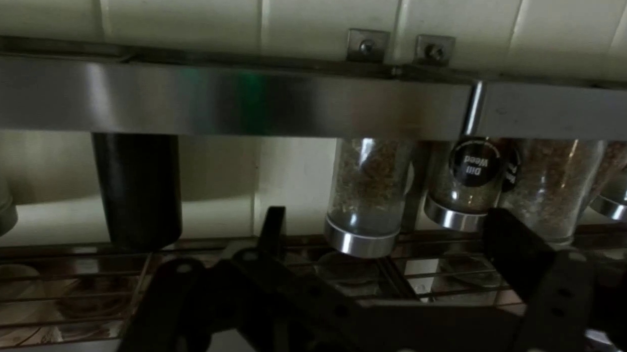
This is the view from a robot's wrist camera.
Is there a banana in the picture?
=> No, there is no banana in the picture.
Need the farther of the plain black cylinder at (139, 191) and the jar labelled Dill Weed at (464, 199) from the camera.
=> the jar labelled Dill Weed
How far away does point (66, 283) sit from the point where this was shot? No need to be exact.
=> 0.22 m
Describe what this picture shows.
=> A dim view of a metal rack against a pale panelled wall, holding clear containers of dried seasoning and a plain black cylinder, with wire shelving below and dark gripper parts in the foreground.
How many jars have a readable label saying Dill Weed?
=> One jar has a readable Dill Weed label.
